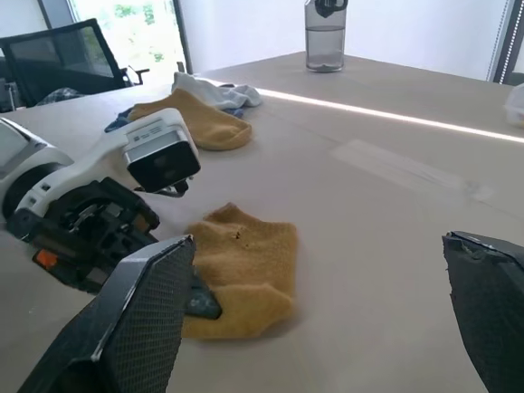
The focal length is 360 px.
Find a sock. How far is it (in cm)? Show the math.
Pixel: (223, 98)
Edge pixels: (173, 85), (261, 102)
Size in pixels = √((261 − 173)² + (102 − 85)²) = 90 px
True size ≈ 13.8 cm
Distance = focal length × true size / size in pixels = 360 × 13.8 / 90 = 55.2 cm
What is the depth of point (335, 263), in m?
0.260
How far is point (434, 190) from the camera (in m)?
0.339
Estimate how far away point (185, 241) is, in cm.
9.6
